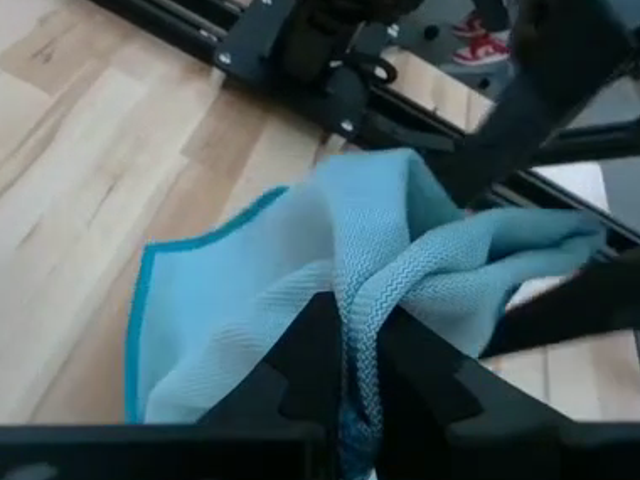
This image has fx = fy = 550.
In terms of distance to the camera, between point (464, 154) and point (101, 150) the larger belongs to point (101, 150).
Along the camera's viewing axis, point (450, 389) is 0.067 m out.
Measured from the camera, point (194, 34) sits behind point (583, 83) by 0.293 m.
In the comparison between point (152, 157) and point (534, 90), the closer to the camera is point (534, 90).
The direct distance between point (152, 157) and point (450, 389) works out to 0.323 m.
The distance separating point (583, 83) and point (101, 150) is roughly 0.292 m.
